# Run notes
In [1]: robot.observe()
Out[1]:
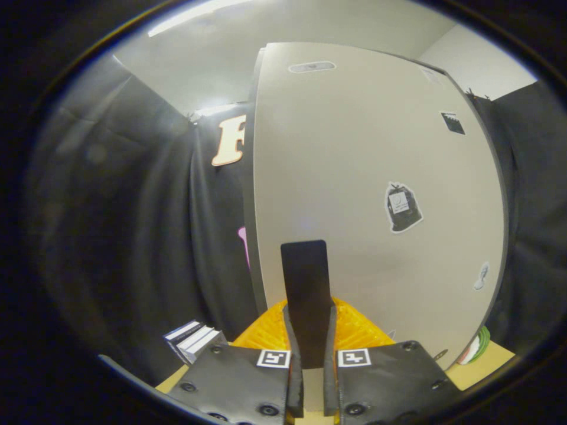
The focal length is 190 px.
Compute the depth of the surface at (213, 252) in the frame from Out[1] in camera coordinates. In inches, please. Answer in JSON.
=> {"estimate_in": 27.7}
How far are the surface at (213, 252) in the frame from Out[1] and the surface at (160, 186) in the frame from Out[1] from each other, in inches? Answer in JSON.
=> {"estimate_in": 14.5}
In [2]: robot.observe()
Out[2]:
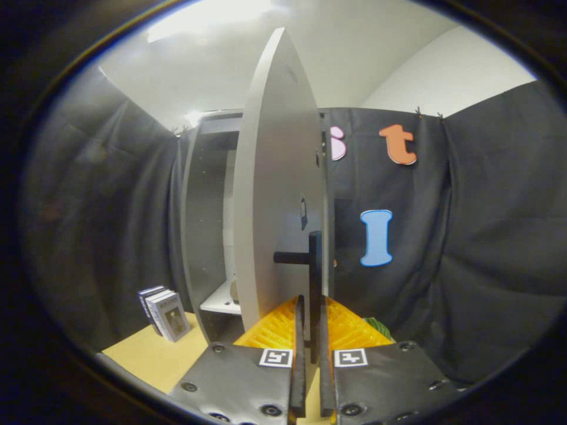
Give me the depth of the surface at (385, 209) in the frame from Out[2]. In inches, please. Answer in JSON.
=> {"estimate_in": 31.5}
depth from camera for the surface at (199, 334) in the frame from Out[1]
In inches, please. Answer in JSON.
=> {"estimate_in": 14.9}
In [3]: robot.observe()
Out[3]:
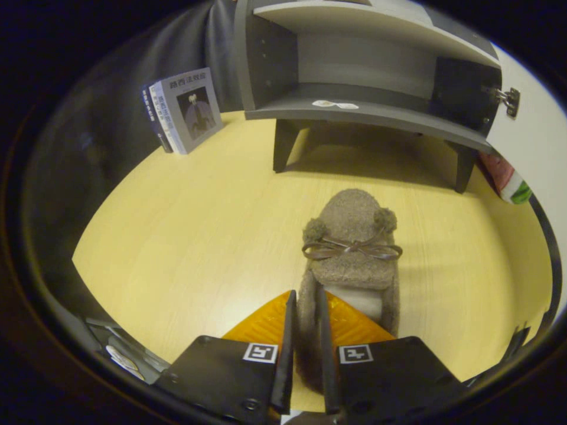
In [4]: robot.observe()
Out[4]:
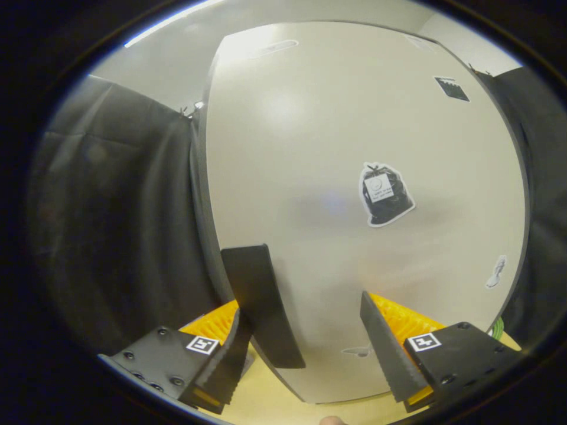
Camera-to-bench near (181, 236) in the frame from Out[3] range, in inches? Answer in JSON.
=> {"estimate_in": 9.9}
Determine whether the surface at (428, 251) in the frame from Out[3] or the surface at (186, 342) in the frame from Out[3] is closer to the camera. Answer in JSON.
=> {"estimate": "surface at (186, 342) in the frame from Out[3]"}
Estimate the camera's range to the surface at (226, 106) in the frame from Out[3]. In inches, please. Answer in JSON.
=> {"estimate_in": 23.8}
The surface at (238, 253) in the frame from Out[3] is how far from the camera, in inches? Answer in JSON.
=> {"estimate_in": 8.9}
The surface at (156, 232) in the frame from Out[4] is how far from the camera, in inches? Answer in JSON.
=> {"estimate_in": 23.2}
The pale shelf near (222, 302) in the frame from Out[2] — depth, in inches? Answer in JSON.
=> {"estimate_in": 19.0}
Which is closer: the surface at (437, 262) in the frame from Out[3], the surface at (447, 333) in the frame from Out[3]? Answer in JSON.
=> {"estimate": "surface at (447, 333) in the frame from Out[3]"}
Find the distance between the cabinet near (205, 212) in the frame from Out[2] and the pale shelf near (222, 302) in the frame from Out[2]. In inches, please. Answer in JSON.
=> {"estimate_in": 12.3}
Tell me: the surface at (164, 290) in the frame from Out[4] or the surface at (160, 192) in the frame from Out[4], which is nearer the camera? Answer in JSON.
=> {"estimate": "surface at (164, 290) in the frame from Out[4]"}
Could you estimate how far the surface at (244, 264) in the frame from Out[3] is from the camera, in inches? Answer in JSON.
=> {"estimate_in": 8.5}
